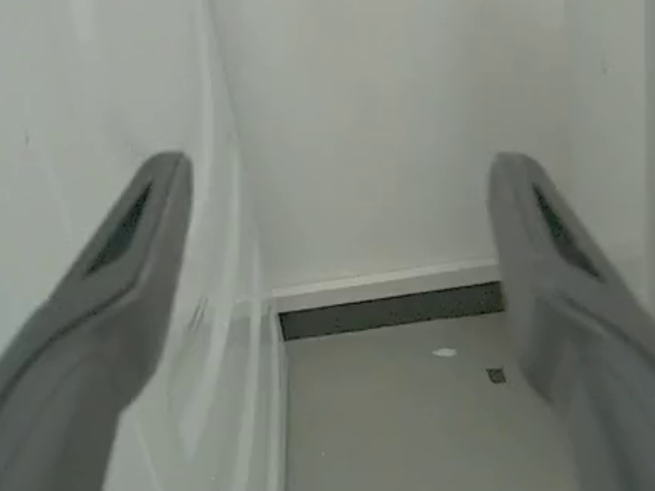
**Question:** How far does point [103, 57] lie from the point of view of this shot?
A) 16 cm
B) 8 cm
C) 36 cm
**Answer:** C

**Question:** Point [536, 68] closer than 150 cm to the lens?
A) Yes
B) No
**Answer:** A

**Question:** How far away does point [450, 228] sit from the point where this was shot?
A) 30 cm
B) 50 cm
C) 84 cm
**Answer:** C

**Question:** Depth to point [537, 464], please.
A) 473 cm
B) 72 cm
C) 253 cm
D) 135 cm
**Answer:** B

**Question:** Point [290, 407] or point [175, 204], farther from camera?
A) point [290, 407]
B) point [175, 204]
**Answer:** A

**Question:** Say the depth of point [345, 49].
A) 73 cm
B) 52 cm
**Answer:** A

